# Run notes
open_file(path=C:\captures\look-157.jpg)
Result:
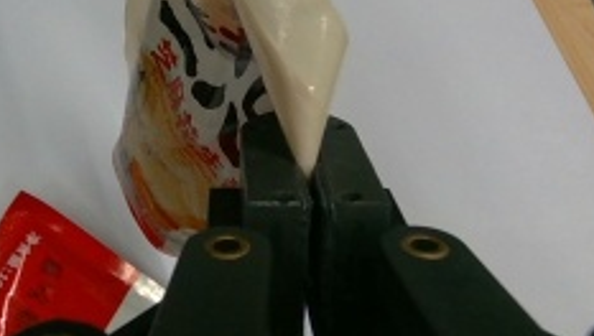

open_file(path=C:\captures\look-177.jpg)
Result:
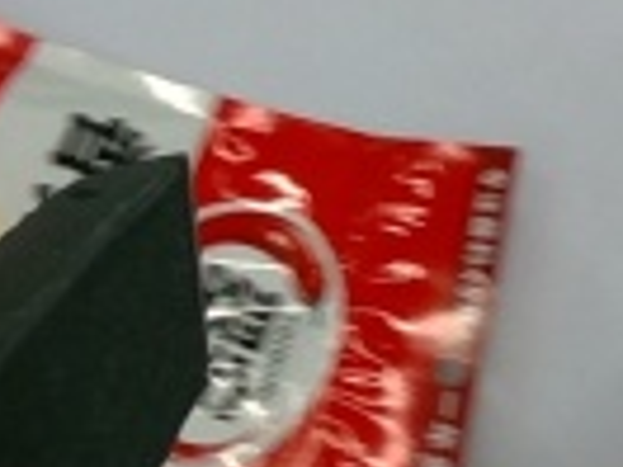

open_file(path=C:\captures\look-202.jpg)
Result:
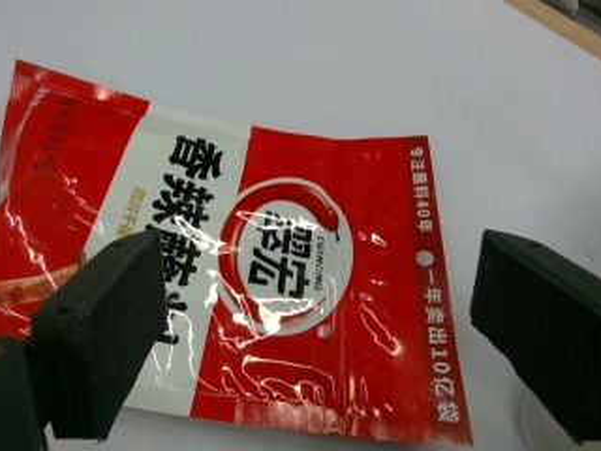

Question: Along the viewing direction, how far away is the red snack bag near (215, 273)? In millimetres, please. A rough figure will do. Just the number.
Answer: 181

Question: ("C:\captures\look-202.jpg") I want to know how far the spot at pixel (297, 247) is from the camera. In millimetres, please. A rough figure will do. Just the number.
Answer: 195

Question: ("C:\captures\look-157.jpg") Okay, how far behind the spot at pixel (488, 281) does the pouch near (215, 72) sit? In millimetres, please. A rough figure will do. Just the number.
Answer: 44

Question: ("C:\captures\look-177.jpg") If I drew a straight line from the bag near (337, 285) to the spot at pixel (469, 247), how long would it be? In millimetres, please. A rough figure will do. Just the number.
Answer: 41

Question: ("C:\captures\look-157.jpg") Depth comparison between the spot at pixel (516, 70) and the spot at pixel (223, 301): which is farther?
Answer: spot at pixel (516, 70)

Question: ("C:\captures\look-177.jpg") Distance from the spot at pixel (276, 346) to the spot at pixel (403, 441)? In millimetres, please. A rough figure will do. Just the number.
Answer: 46

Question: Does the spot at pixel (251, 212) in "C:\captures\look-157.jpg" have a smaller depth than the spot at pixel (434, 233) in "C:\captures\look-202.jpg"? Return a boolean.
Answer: True

